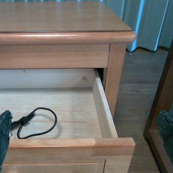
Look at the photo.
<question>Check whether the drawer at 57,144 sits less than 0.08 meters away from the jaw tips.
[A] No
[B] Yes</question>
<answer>[A] No</answer>
